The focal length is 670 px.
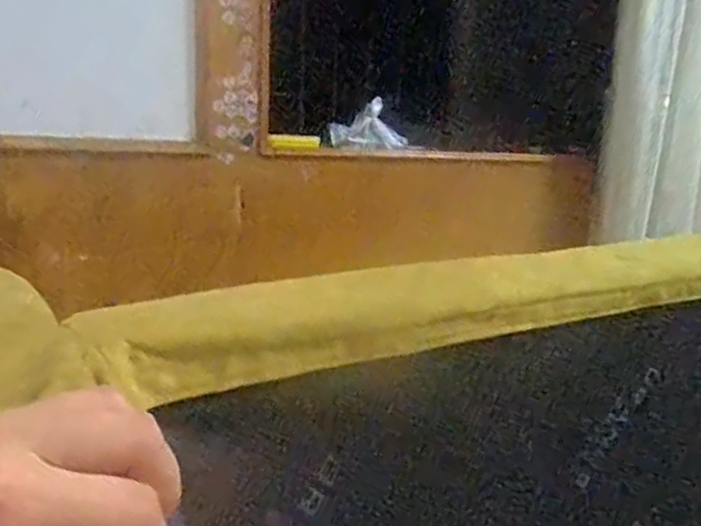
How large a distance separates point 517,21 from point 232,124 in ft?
2.200

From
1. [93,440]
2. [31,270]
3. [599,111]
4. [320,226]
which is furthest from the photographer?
[599,111]

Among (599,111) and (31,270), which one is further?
(599,111)

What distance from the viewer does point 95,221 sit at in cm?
108.7

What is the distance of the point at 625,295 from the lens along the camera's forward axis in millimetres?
684

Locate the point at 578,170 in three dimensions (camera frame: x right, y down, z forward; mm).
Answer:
(491, -200, 1437)

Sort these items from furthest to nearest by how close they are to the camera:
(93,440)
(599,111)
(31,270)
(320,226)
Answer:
(599,111)
(320,226)
(31,270)
(93,440)

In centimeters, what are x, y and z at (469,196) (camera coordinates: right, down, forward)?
(24.7, -13.8, 138.1)

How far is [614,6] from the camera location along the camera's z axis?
136.5cm

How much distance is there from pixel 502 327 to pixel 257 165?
0.683m

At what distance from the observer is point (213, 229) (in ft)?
3.808

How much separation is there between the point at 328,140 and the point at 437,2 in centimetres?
36.9

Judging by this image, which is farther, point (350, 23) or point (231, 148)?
point (350, 23)

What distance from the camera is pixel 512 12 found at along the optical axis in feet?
4.574

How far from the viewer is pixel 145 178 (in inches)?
43.64

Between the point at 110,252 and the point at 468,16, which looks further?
the point at 468,16

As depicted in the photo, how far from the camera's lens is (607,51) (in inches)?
54.80

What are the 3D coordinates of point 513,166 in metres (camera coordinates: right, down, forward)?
(0.344, -0.204, 1.411)

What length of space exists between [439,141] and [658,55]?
18.09 inches

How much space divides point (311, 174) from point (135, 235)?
0.338m

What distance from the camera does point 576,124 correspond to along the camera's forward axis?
1445 millimetres

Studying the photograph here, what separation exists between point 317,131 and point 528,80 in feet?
1.536

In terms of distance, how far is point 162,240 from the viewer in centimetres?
113.7
